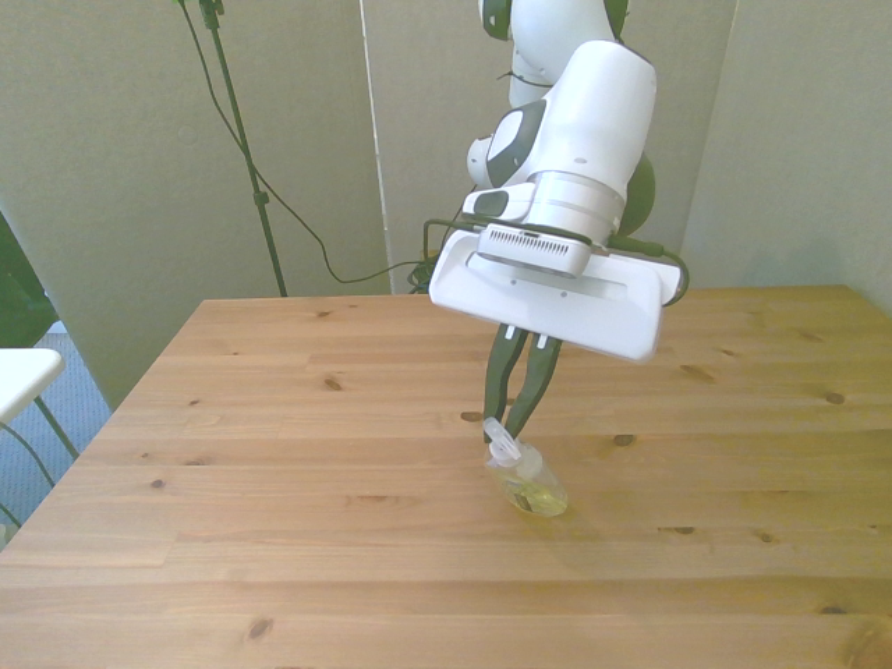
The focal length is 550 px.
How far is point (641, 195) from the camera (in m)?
0.544
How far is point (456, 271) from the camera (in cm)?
49.1
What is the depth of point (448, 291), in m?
0.490
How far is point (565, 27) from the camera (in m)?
0.607
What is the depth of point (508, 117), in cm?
52.2
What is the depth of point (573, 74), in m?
0.455
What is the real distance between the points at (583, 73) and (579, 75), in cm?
0.4
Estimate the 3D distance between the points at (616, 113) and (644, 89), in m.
0.034
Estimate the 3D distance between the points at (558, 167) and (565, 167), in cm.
0.6
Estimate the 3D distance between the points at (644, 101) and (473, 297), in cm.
21.0
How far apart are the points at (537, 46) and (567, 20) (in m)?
0.043
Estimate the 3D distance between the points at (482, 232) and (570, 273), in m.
0.085
